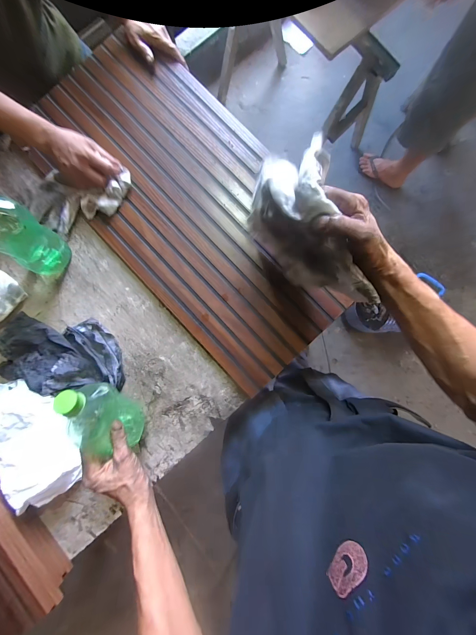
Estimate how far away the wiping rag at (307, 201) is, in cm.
38.4
